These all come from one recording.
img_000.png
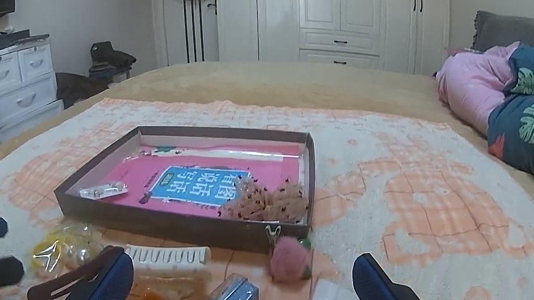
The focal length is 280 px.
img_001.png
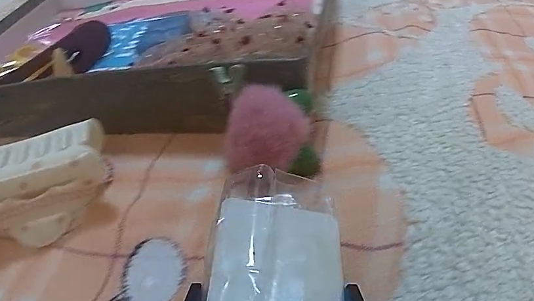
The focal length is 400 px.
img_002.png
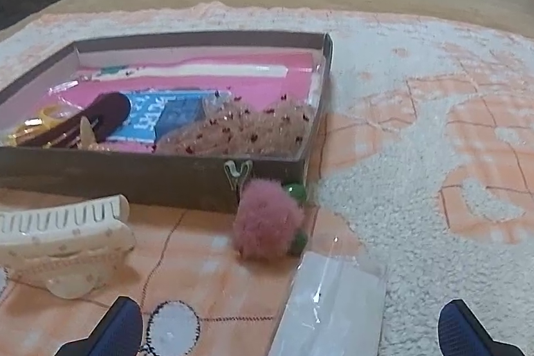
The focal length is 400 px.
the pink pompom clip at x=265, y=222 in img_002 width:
0.033 metres
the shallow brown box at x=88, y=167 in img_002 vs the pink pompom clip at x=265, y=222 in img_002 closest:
the pink pompom clip
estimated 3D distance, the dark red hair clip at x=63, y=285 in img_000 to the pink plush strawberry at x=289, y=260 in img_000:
0.190 metres
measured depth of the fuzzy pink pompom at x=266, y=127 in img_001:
0.147 metres
